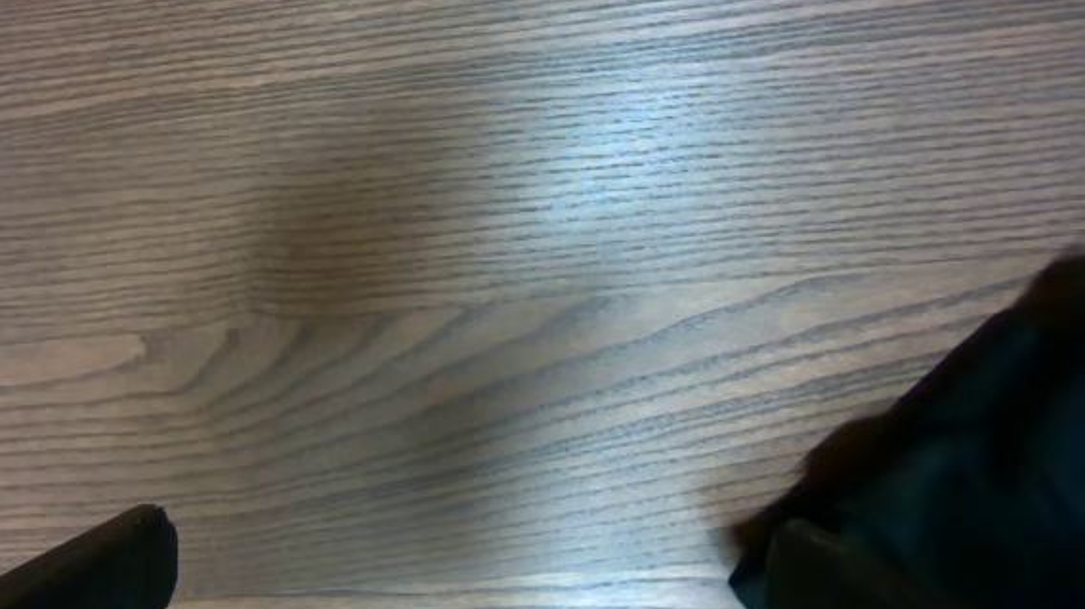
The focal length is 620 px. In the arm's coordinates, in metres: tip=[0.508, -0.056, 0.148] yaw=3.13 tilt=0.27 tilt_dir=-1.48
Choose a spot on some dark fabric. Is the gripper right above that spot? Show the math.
Dark fabric: at (942, 483)
Where the gripper would land: (486, 336)
Gap right in the image ≈ 0.182 m
Gap up in the image ≈ -0.056 m
Image right, in the arm's axes = (cos(yaw), sin(yaw)) = (cos(3.13), sin(3.13)) = (-1.000, 0.012)
Image up, in the arm's axes = (-sin(yaw), cos(yaw)) = (-0.012, -1.000)
Move = gap right × image right + gap up × image up = 0.182 × (-1.000, 0.012) + (-0.056) × (-0.012, -1.000) = (-0.181, 0.058) m
New position = tip + move = (0.508, -0.056) + (-0.181, 0.058) = (0.327, 0.002) m
Distance to move = √((-0.181)² + 0.058²) = 0.190 m
Lined up (within 0.02 m)? 0.190 ≥ 0.02, so no
